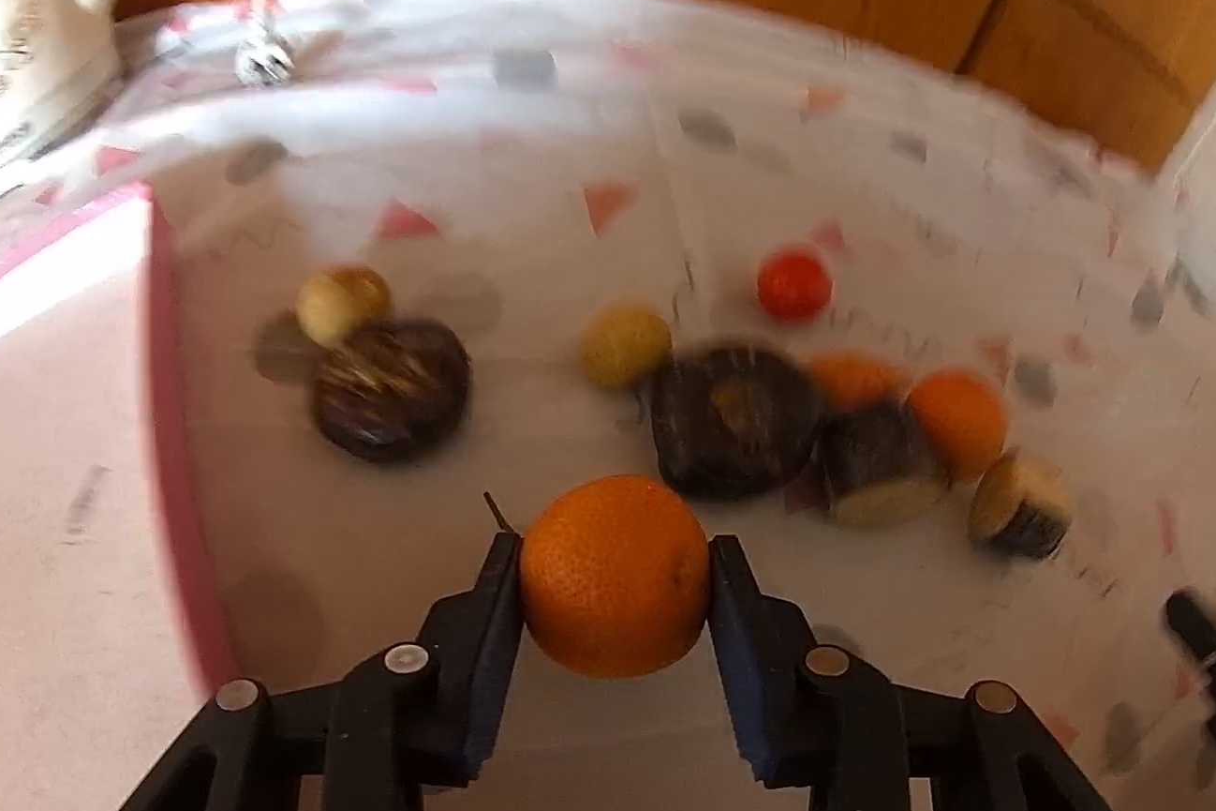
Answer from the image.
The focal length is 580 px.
depth to the small red tomato-like fruit near (793, 276): 20 cm.
the small pale yellow-green round fruit near (626, 339) width estimate: 3 cm.
